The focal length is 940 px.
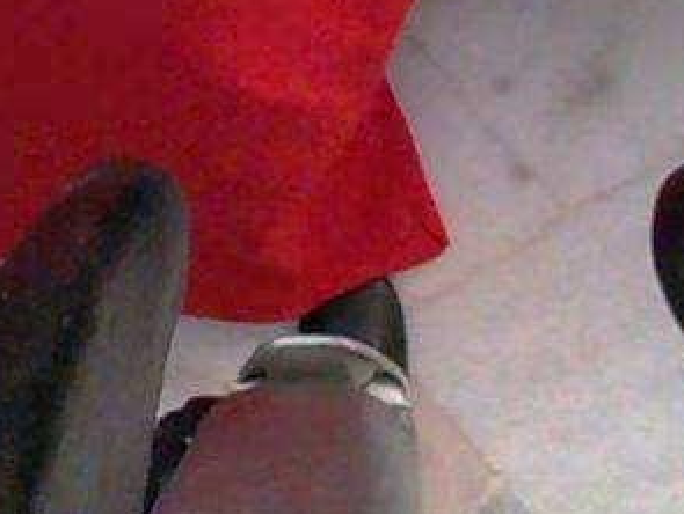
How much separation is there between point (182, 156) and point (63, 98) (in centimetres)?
5.6

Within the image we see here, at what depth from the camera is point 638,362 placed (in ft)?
1.969

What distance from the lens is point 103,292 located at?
0.237 ft

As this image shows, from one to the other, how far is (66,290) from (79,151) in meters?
0.332

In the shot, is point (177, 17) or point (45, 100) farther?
point (45, 100)

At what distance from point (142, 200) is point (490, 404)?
1.792 ft

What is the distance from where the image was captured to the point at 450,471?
618 mm

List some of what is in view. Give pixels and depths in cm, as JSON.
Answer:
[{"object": "marble floor", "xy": [659, 65], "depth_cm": 58.9}]

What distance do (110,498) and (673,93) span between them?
57.7cm

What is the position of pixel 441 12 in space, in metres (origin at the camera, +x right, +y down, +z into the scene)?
(0.065, -0.161, 0.600)

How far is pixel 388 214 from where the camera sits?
572 millimetres

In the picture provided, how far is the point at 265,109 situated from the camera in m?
0.361

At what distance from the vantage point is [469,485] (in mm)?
617

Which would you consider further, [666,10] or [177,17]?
[666,10]

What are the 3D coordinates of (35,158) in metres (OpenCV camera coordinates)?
(-0.133, -0.043, 0.396)

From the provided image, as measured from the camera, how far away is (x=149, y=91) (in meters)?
0.337

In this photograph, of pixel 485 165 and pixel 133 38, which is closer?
pixel 133 38

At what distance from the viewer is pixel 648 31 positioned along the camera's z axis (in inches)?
23.16
